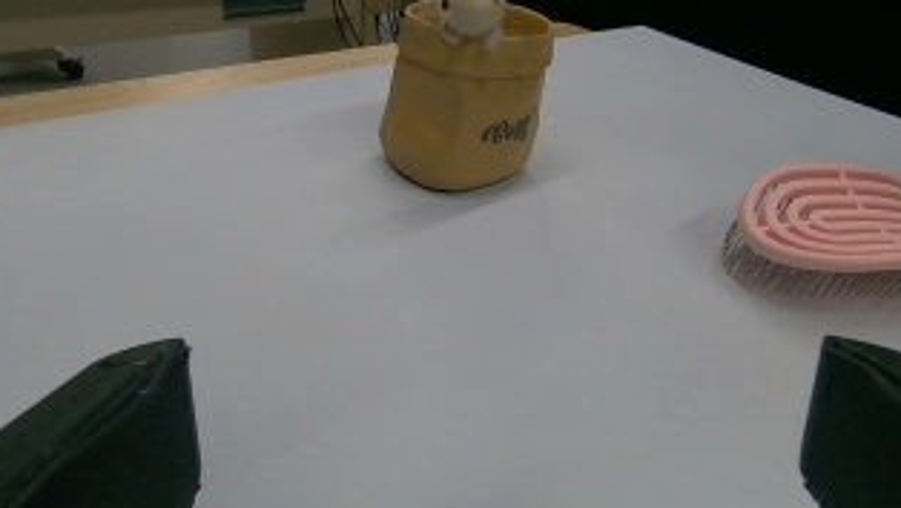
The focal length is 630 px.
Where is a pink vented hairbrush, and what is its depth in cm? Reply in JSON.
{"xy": [842, 236], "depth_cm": 27.5}
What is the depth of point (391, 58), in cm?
52.9
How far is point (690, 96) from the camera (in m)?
0.494
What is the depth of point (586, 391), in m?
0.225
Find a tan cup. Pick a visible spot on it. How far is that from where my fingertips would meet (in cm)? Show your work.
Where the fingertips would meet: pixel (487, 363), depth ≈ 11.4 cm
Tan cup: pixel (460, 113), depth ≈ 29.7 cm
Ahead = object depth - fingertip depth = 29.7 - 11.4 = 18.3 cm
Right of the fingertips ≈ 0.3 cm
Down from the fingertips ≈ -10.7 cm
Total distance = sqrt(ahead^2 + right^2 + down^2) = sqrt(18.3^2 + 0.3^2 + (-10.7)^2) = 21.2 cm
